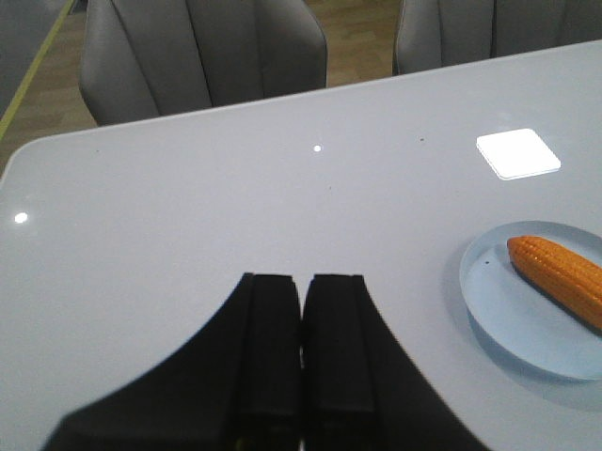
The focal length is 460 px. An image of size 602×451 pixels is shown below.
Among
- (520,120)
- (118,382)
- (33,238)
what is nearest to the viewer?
(118,382)

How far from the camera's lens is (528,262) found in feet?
1.56

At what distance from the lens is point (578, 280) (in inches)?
17.41

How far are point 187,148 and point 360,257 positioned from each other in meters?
0.34

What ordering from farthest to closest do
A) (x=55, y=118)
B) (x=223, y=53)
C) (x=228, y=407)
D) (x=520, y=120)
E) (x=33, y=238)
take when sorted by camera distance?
(x=55, y=118) > (x=223, y=53) > (x=520, y=120) > (x=33, y=238) > (x=228, y=407)

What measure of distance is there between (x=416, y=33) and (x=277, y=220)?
1.699 ft

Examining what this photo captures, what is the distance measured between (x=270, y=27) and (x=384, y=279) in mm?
664

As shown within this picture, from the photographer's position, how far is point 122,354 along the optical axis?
0.47m

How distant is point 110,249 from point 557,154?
605mm

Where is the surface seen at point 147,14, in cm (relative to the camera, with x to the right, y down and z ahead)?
(-31.5, -38.8, 94.8)

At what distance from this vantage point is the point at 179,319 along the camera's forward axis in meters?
0.50

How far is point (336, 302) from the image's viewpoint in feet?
0.34

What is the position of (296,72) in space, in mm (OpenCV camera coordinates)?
(-11, -284, 994)

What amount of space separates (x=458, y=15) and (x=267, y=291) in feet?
3.20

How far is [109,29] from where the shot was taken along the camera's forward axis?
913mm

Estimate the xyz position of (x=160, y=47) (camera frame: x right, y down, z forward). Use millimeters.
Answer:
(-298, -332, 978)

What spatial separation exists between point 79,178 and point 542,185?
64.7 cm

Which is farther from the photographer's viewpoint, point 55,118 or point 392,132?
point 55,118

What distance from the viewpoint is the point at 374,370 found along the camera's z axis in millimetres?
82

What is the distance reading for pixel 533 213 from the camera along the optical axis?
563mm

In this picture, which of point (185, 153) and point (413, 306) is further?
point (185, 153)

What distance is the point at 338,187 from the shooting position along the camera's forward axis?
62.8cm

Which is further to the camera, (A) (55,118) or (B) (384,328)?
(A) (55,118)
